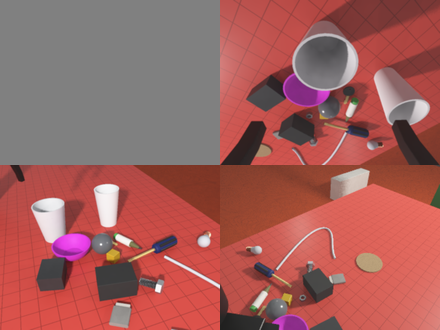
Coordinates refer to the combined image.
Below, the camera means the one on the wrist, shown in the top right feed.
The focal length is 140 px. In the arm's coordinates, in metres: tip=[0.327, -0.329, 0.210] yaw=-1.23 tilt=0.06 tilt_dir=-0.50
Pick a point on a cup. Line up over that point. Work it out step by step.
Cup: pixel (325, 58)
Going straight down, the gripper lands at: (324, 40)
Error right in the picture ≈ 0.000 m
Error up in the picture ≈ -0.024 m
Picture right, in the arm's axes = (cos(yaw), sin(yaw)) = (cos(-1.23), sin(-1.23)) = (0.334, -0.942)
Picture up, in the arm's axes = (-sin(yaw), cos(yaw)) = (0.942, 0.334)
Move = error right × picture right + error up × picture up = 0.000 × (0.334, -0.942) + (-0.024) × (0.942, 0.334) = (-0.023, -0.008) m
New position = tip + move = (0.327, -0.329) + (-0.023, -0.008) = (0.304, -0.337) m
Length of the move = √((-0.023)² + (-0.008)²) = 0.024 m
Lined up to begin with (within 0.02 m)? 0.024 ≥ 0.02, so no
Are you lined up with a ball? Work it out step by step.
Ball: pixel (330, 107)
Going straight down, the gripper lands at: (324, 40)
Error right in the picture ≈ 0.007 m
Error up in the picture ≈ -0.132 m
Picture right, in the arm's axes = (cos(yaw), sin(yaw)) = (cos(-1.23), sin(-1.23)) = (0.334, -0.942)
Picture up, in the arm's axes = (-sin(yaw), cos(yaw)) = (0.942, 0.334)
Move = error right × picture right + error up × picture up = 0.007 × (0.334, -0.942) + (-0.132) × (0.942, 0.334) = (-0.122, -0.051) m
New position = tip + move = (0.327, -0.329) + (-0.122, -0.051) = (0.205, -0.380) m
Length of the move = √((-0.122)² + (-0.051)²) = 0.132 m
Lined up (within 0.02 m)? 0.132 ≥ 0.02, so no
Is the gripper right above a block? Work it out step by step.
Block: pixel (267, 93)
Going straight down, the gripper lands at: (324, 40)
Error right in the picture ≈ -0.117 m
Error up in the picture ≈ -0.096 m
Picture right, in the arm's axes = (cos(yaw), sin(yaw)) = (cos(-1.23), sin(-1.23)) = (0.334, -0.942)
Picture up, in the arm's axes = (-sin(yaw), cos(yaw)) = (0.942, 0.334)
Move = error right × picture right + error up × picture up = -0.117 × (0.334, -0.942) + (-0.096) × (0.942, 0.334) = (-0.130, 0.078) m
New position = tip + move = (0.327, -0.329) + (-0.130, 0.078) = (0.197, -0.251) m
Length of the move = √((-0.130)² + 0.078²) = 0.152 m
Lined up (within 0.02 m)? 0.152 ≥ 0.02, so no
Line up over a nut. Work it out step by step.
Nut: pixel (308, 115)
Going straight down, the gripper lands at: (324, 40)
Error right in the picture ≈ -0.045 m
Error up in the picture ≈ -0.196 m
Picture right, in the arm's axes = (cos(yaw), sin(yaw)) = (cos(-1.23), sin(-1.23)) = (0.334, -0.942)
Picture up, in the arm's axes = (-sin(yaw), cos(yaw)) = (0.942, 0.334)
Move = error right × picture right + error up × picture up = -0.045 × (0.334, -0.942) + (-0.196) × (0.942, 0.334) = (-0.200, -0.023) m
New position = tip + move = (0.327, -0.329) + (-0.200, -0.023) = (0.127, -0.352) m
Length of the move = √((-0.200)² + (-0.023)²) = 0.201 m
Lined up to begin with (within 0.02 m)? 0.201 ≥ 0.02, so no
